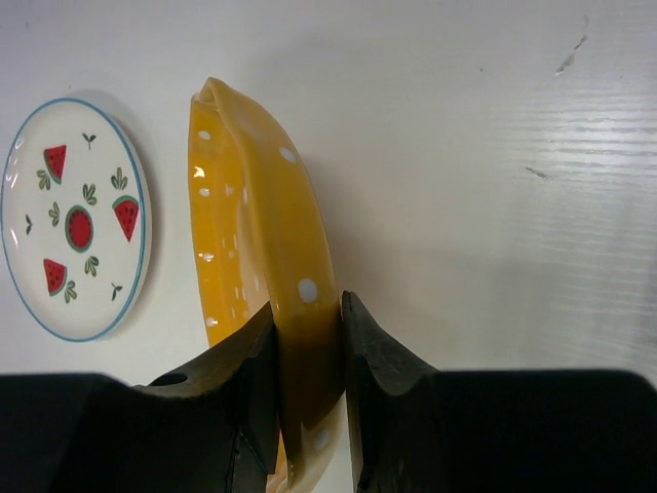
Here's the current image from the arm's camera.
camera to the point at (529, 298) distance pls
Answer: Roughly 19.3 centimeters from the viewpoint.
How far is the point at (491, 423) from where the picture was taken?
Answer: It's roughly 3.1 centimeters from the lens.
Which one is more distant from the lens: the point at (308, 51) or the point at (39, 264)?
Answer: The point at (39, 264) is further away.
between the point at (97, 261) and the point at (408, 245) which is further from camera
Answer: The farther one is the point at (97, 261).
depth from camera for the point at (535, 210)
Answer: The point at (535, 210) sits about 19.0 centimeters away.
